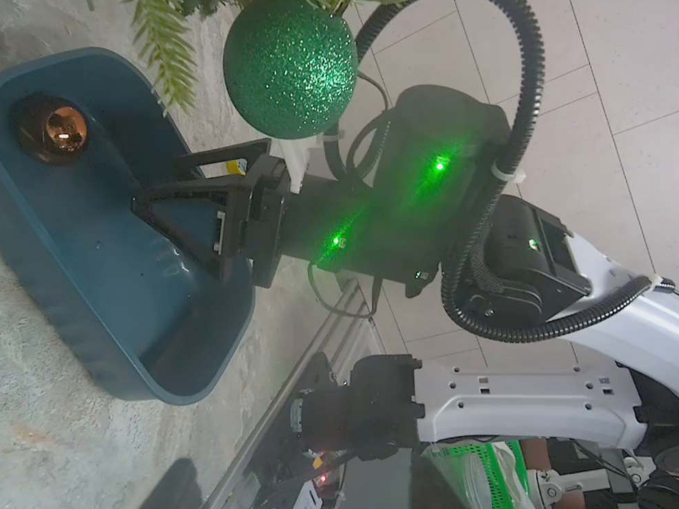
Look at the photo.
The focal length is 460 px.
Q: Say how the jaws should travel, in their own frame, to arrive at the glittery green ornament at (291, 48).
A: left 0.006 m / up 0.061 m / forward 0.118 m
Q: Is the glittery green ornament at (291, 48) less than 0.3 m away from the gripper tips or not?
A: yes
